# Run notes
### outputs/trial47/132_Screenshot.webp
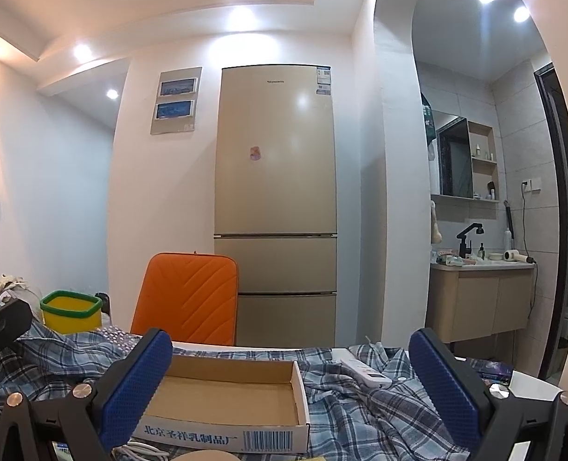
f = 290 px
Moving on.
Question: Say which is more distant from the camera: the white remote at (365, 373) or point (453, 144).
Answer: Point (453, 144).

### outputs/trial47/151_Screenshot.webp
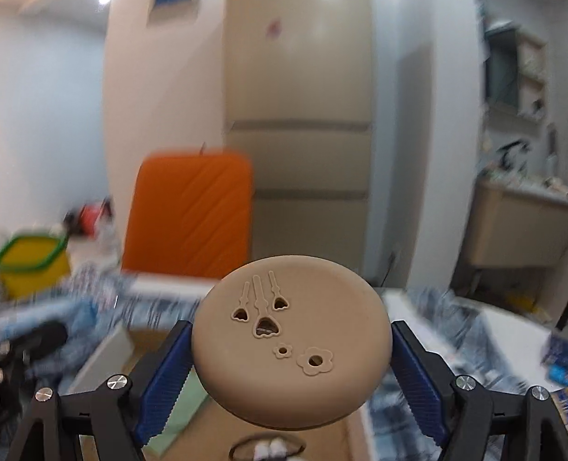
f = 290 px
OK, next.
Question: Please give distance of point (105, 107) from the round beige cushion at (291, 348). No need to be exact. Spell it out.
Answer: One hundred eighty-eight centimetres.

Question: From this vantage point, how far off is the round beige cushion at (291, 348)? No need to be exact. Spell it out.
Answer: Ten centimetres.

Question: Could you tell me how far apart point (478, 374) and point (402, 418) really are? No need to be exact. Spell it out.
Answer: Ten centimetres.

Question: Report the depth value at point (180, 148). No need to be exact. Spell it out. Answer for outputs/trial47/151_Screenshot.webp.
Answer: One hundred forty-eight centimetres.

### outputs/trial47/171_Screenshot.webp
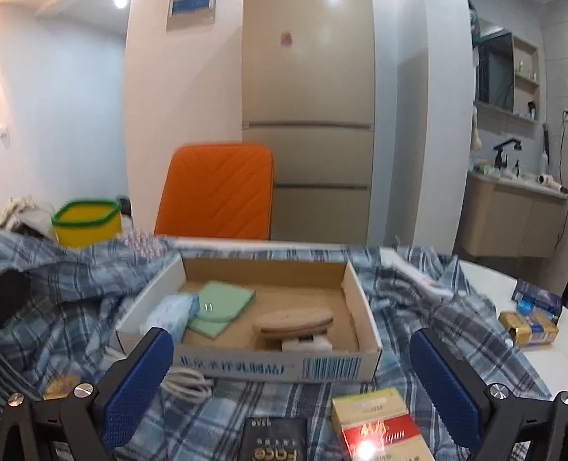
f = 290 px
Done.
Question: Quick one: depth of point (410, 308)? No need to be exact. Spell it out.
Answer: Thirty-three centimetres.

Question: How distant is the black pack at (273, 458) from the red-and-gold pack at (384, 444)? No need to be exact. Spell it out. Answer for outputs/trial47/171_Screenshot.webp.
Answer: Eight centimetres.

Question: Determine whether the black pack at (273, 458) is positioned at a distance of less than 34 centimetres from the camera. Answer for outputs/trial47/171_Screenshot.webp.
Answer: Yes.

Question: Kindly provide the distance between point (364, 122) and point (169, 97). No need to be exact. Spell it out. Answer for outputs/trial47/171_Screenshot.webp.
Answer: One hundred nineteen centimetres.

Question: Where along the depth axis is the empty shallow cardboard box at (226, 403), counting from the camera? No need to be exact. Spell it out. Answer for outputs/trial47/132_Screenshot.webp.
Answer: Thirty-three centimetres.

